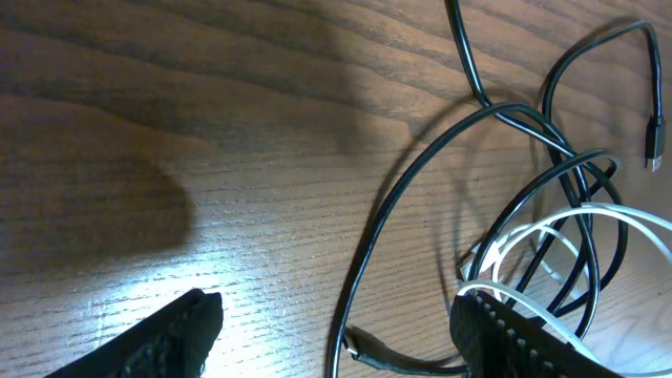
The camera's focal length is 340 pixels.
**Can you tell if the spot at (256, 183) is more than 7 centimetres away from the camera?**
yep

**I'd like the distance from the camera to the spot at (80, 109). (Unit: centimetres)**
9.0 centimetres

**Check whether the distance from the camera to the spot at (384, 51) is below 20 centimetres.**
yep

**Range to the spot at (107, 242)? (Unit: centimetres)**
9.9 centimetres

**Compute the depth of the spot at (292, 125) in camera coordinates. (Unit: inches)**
4.7 inches

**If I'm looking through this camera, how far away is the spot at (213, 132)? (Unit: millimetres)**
108 millimetres

